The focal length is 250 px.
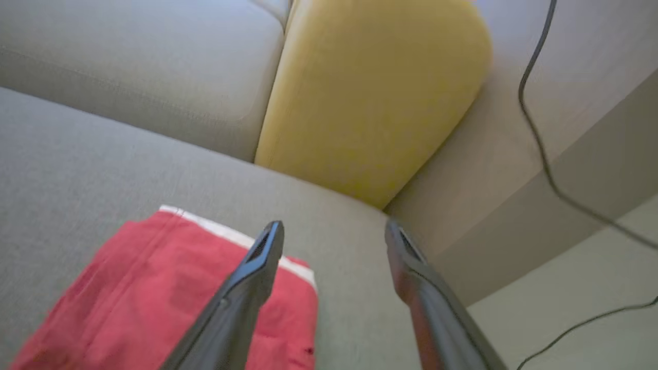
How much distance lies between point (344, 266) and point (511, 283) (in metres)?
0.364

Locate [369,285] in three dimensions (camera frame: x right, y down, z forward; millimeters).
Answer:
(51, 101, 320)

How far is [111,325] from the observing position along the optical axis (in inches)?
6.72

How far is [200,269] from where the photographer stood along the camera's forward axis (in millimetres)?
226

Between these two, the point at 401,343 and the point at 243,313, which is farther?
the point at 401,343

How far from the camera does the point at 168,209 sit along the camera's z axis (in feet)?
0.852

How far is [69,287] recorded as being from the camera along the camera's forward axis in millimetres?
176

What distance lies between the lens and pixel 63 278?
177 millimetres

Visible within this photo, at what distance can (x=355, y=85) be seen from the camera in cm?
38.1

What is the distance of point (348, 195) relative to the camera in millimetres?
500

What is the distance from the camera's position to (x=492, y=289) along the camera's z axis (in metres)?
0.481

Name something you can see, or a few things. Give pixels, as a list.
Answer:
- dark cable [522, 95]

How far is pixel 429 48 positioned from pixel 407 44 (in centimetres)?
3.1

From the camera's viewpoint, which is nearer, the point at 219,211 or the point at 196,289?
the point at 196,289

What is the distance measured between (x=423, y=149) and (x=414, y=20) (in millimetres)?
190

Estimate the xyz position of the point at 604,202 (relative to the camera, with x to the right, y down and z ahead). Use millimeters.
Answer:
(377, -5, 332)

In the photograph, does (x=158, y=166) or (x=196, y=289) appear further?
(x=158, y=166)

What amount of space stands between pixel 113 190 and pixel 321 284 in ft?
0.777
